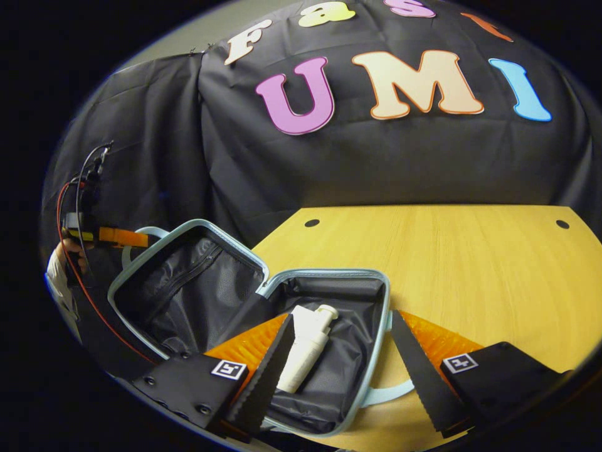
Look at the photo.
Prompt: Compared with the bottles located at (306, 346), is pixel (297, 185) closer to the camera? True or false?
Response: false

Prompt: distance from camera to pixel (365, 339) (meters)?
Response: approx. 0.271 m

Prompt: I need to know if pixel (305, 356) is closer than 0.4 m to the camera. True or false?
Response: true

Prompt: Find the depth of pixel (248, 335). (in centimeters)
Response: approx. 11.1 cm

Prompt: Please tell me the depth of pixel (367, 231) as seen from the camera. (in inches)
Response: approx. 23.6 in

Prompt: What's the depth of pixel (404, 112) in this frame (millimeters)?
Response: approx. 490 mm

